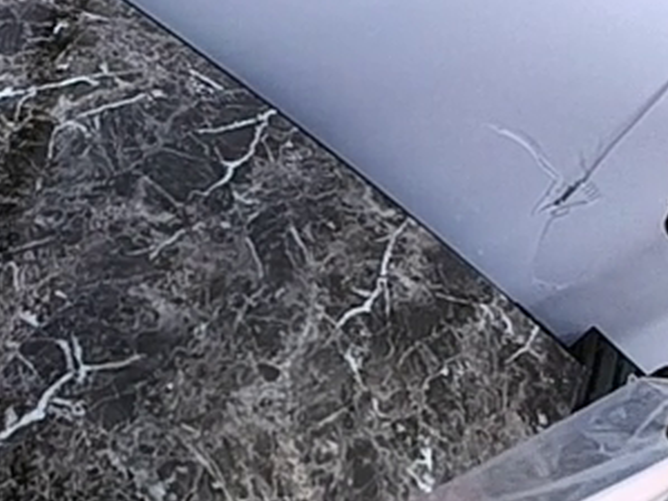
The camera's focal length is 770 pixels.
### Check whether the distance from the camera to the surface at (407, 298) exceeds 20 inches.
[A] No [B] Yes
[B] Yes

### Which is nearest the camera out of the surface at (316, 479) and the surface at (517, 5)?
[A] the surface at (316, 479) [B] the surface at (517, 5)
[A] the surface at (316, 479)

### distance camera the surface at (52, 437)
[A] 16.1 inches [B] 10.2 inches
[A] 16.1 inches

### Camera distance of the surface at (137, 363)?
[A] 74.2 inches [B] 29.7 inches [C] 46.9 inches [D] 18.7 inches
[D] 18.7 inches

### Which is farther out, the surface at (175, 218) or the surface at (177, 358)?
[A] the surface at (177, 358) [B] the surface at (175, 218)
[B] the surface at (175, 218)

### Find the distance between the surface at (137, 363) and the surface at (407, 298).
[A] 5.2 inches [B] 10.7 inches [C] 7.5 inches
[B] 10.7 inches

